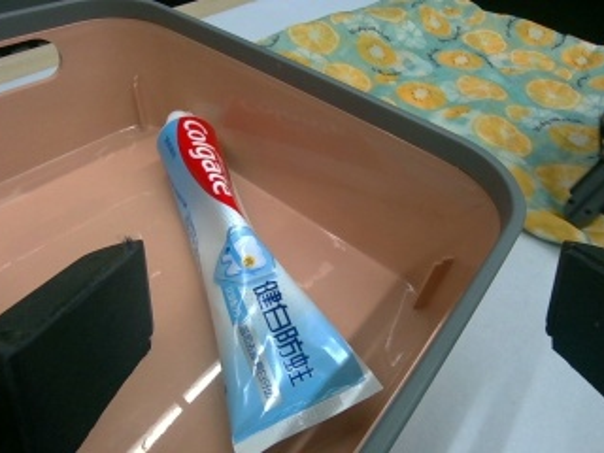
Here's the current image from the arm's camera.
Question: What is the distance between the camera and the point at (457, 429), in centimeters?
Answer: ~17.3 centimeters

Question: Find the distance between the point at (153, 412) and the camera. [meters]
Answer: ~0.171 meters

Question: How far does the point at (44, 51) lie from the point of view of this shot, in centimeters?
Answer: ~40.0 centimeters

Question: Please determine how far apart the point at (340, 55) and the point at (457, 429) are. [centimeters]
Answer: ~34.3 centimeters

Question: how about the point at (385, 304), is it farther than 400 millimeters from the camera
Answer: No

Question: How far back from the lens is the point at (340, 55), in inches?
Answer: ~15.8 inches

